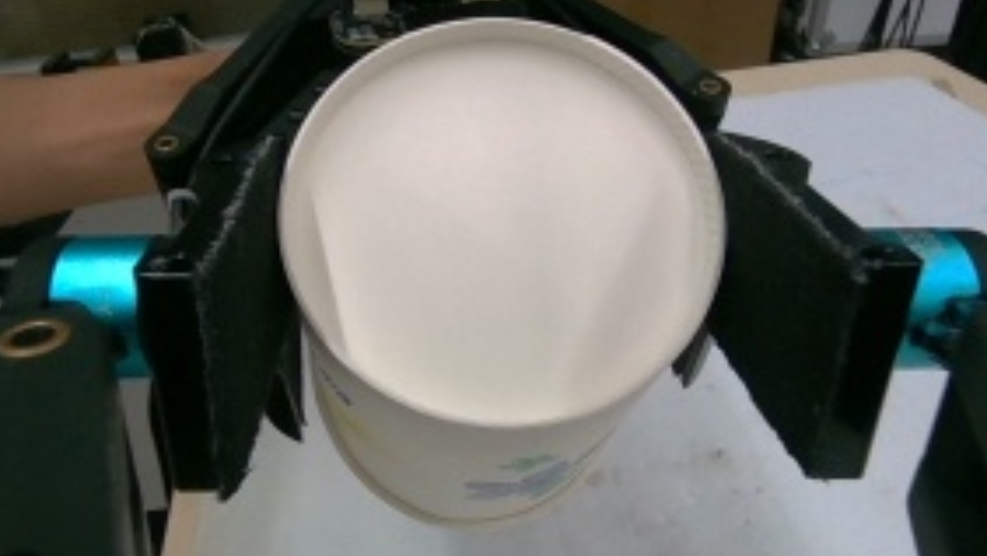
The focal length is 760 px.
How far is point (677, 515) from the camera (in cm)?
28.6
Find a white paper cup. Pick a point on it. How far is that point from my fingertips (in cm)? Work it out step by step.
Where the fingertips would meet: at (493, 277), depth ≈ 11.2 cm
White paper cup: at (502, 197), depth ≈ 9.3 cm
Ahead = object depth - fingertip depth = 9.3 - 11.2 = -1.9 cm
Right of the fingertips ≈ 0.0 cm
Down from the fingertips ≈ -1.1 cm
Straight-line distance = √(ahead² + right² + down²) = √((-1.9)² + 0.0² + (-1.1)²) = 2.2 cm
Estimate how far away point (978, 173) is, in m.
0.460
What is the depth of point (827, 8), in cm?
183.7
